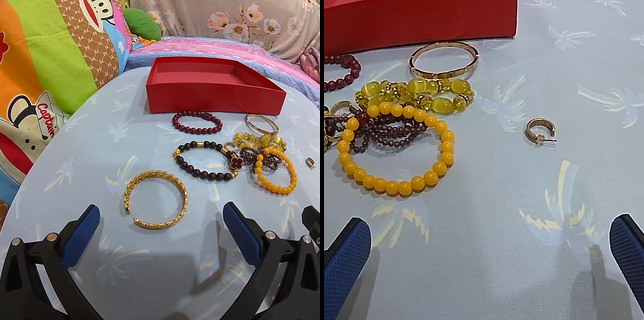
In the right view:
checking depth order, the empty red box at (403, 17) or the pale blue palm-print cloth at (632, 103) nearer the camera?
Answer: the pale blue palm-print cloth
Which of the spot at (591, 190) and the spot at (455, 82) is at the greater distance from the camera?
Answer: the spot at (455, 82)
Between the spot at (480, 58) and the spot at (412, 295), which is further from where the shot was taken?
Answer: the spot at (480, 58)
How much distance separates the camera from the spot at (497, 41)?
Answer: about 9.5 inches
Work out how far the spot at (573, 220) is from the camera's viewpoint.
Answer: about 5.5 inches
